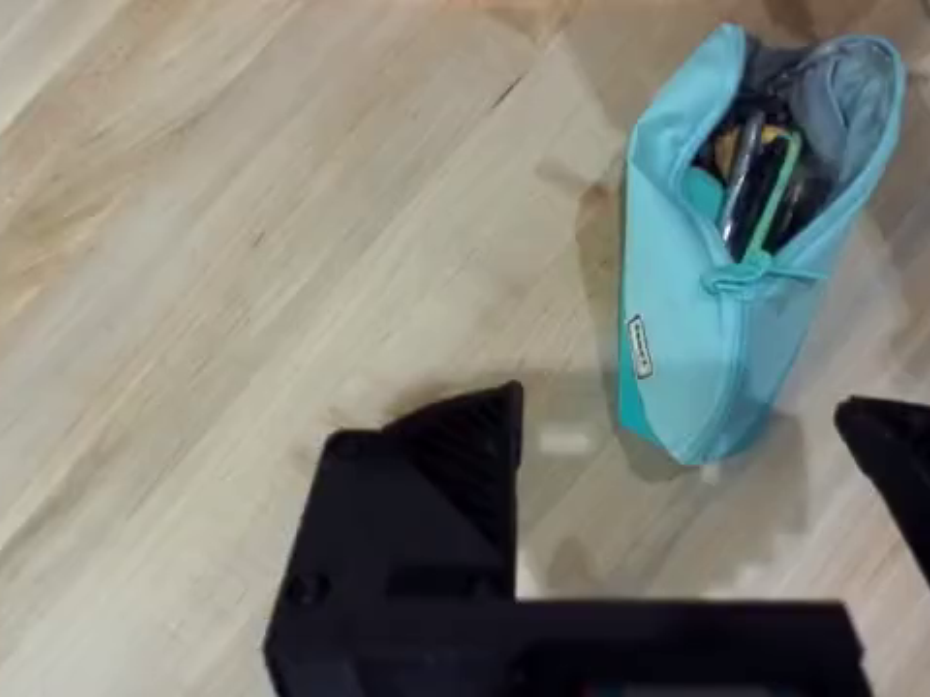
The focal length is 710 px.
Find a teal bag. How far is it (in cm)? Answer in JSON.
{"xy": [715, 312], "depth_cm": 32.7}
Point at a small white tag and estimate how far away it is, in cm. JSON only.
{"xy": [642, 364], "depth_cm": 36.9}
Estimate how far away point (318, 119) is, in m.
0.437
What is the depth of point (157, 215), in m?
0.433
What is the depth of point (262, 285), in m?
0.425
